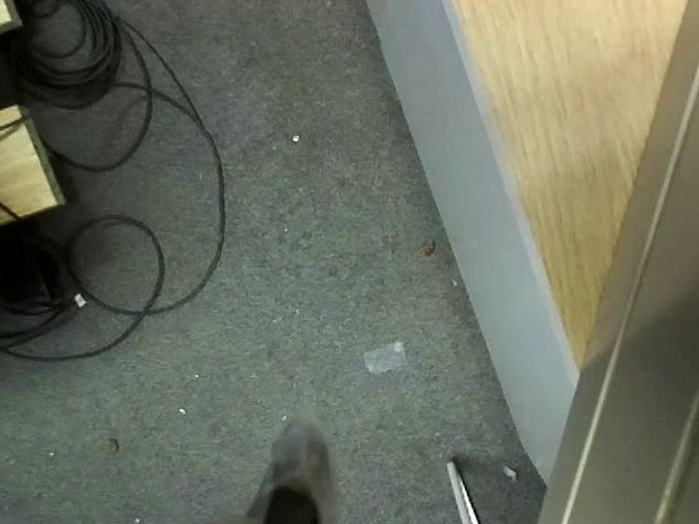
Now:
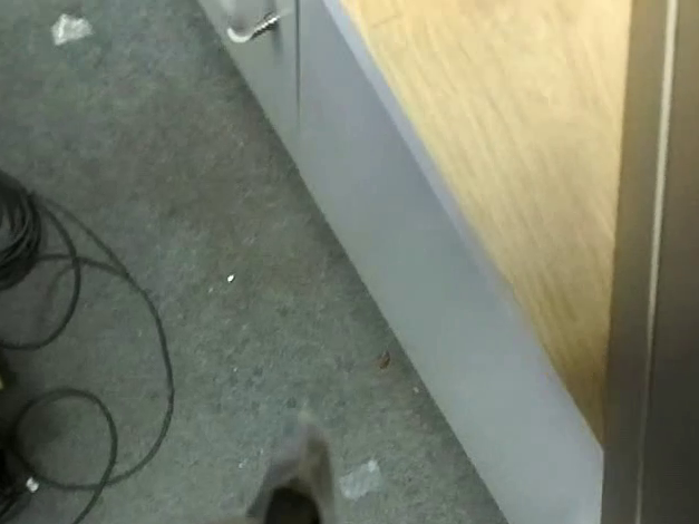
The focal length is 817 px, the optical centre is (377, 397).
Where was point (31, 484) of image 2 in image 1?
[79, 300]
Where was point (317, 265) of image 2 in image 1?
[383, 141]
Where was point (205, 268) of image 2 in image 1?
[273, 123]
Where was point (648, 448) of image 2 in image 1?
[609, 377]
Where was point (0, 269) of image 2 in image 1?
[77, 87]
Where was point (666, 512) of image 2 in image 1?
[608, 433]
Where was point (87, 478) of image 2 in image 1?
[131, 305]
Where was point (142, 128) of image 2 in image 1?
out of view
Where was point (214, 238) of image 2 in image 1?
[288, 93]
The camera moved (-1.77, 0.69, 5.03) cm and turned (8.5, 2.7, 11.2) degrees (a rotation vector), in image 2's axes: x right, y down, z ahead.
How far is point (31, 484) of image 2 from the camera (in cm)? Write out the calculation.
Match in image 1: (79, 300)
Lens distortion: small
Corrected for the turn = (79, 300) rotated by (-8.5, -2.7, -11.2) degrees = (34, 485)
Parallax in x = 34 − 31 = 3 px, too small to triangulate
Depth ≈ 122.3 cm
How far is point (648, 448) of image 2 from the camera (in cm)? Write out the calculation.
Match in image 1: (609, 377)
Lens distortion: small
Corrected for the turn = (609, 377) rotated by (-8.5, -2.7, -11.2) degrees = (572, 457)
Parallax in x = 572 − 648 = -76 px
Pixels from centre = 572 − 377 = 195 px
Depth = (focal length × move right − pixels from centre × move ahead) / parallax = (817 × (-1.77) − 195 × 5.03) / (-76) = (-1446.09 − 980.85) / (-76) = -2426.94 / (-76) = 31.9 cm
